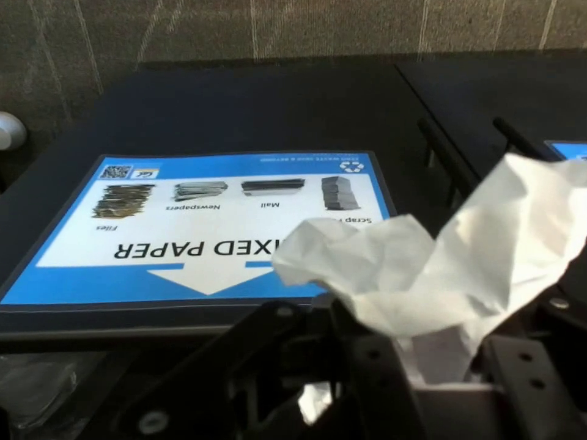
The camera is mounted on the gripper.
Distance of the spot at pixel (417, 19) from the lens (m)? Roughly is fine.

0.79 m.

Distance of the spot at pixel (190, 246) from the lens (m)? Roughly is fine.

0.35 m.

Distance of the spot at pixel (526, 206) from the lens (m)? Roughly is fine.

0.11 m.

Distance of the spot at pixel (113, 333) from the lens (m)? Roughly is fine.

0.28 m.

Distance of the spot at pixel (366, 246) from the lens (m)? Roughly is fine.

0.14 m.

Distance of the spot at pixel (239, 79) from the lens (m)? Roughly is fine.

0.69 m.

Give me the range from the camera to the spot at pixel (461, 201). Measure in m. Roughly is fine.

0.39 m.

